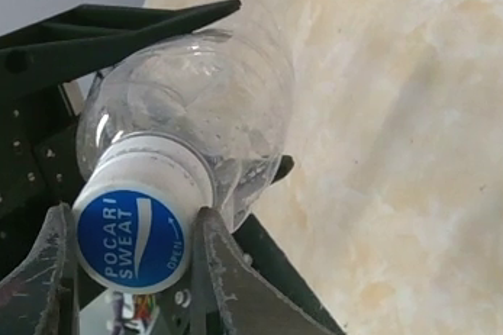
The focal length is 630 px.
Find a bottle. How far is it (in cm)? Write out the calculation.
Pixel: (186, 118)
Edges: (113, 68), (246, 218)
Size in pixels = sqrt((246 - 113)^2 + (218 - 68)^2) = 200 px
Real size ≈ 6.3 cm
Distance from the camera = focal length * real size / size in pixels = 630 * 6.3 / 200 = 19.8 cm
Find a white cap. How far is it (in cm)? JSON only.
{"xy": [142, 197], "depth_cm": 13.6}
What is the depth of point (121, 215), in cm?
13.7
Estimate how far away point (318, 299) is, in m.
0.36
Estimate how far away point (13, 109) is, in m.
0.24
